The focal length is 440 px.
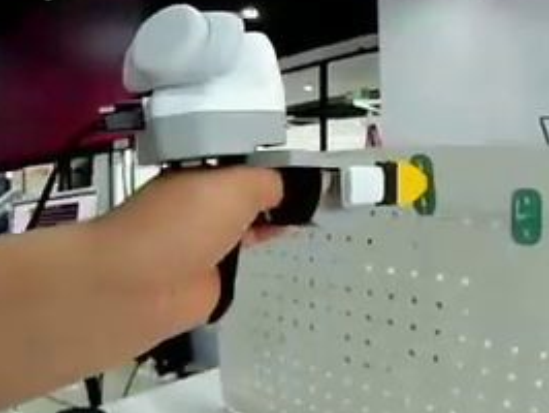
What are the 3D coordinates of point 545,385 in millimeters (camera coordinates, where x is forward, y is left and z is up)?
(281, -219, -139)

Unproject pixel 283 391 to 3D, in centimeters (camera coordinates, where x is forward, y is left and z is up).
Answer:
(51.5, -0.9, -23.2)

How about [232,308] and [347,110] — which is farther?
[347,110]

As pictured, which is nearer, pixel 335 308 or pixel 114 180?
pixel 335 308

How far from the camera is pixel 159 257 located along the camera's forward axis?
0.561ft

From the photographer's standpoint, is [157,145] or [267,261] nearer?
[157,145]

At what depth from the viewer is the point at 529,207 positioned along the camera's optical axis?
297 mm

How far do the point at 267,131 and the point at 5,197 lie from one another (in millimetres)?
5238

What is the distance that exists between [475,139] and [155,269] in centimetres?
272.9

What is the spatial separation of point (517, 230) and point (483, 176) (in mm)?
52

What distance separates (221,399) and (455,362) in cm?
43.8

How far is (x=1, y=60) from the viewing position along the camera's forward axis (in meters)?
0.803

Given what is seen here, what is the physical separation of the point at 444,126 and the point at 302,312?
2.484 metres

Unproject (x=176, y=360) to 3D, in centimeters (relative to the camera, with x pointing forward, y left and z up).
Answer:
(263.7, 65.0, -96.5)

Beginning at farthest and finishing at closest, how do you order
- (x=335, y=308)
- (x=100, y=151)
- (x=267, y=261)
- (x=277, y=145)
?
(x=100, y=151), (x=267, y=261), (x=335, y=308), (x=277, y=145)

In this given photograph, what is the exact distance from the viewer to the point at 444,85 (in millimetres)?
2624

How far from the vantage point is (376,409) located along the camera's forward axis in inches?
16.16

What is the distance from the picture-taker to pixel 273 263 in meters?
0.517

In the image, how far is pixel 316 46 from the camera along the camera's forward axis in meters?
4.252

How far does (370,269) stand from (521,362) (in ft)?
0.557

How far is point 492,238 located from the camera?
32.2 cm

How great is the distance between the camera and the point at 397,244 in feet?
1.281

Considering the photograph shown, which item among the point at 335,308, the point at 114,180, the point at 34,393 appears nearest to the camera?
the point at 34,393
